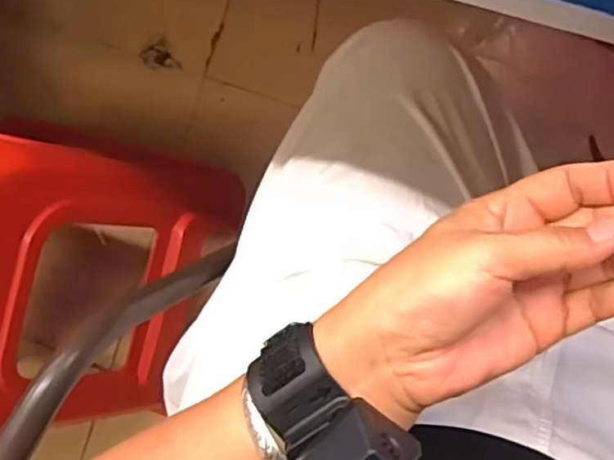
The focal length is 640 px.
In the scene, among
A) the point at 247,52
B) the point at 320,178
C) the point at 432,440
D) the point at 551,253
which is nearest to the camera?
the point at 551,253

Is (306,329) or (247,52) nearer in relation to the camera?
(306,329)

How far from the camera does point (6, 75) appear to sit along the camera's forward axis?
1122mm

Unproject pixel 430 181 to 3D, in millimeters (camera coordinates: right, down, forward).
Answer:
(92, -34, 469)

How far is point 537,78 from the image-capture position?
86.0cm

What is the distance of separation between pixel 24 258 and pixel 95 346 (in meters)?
0.25

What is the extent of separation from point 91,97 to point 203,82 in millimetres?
196

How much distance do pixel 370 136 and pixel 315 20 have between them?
0.61 metres

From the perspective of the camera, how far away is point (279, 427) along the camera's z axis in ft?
0.87

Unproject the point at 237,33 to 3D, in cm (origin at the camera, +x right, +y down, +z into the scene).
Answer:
(-10.4, -30.7, 107.3)

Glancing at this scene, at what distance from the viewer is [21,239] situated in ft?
2.14

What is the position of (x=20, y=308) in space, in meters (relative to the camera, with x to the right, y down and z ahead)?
(-0.286, 0.082, 0.671)

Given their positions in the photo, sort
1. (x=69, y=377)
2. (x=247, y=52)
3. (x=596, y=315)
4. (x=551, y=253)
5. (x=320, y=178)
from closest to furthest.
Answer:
(x=551, y=253)
(x=596, y=315)
(x=69, y=377)
(x=320, y=178)
(x=247, y=52)

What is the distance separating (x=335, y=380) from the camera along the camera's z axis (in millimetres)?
259

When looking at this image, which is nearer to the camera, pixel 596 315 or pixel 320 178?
pixel 596 315

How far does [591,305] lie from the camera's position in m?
0.28

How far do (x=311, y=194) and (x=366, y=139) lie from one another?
57 mm

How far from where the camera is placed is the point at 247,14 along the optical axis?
1063mm

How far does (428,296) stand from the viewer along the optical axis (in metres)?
0.24

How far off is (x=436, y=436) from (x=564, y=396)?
4.73 inches

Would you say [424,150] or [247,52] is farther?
[247,52]

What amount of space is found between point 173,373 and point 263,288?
106mm

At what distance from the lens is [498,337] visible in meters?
0.27
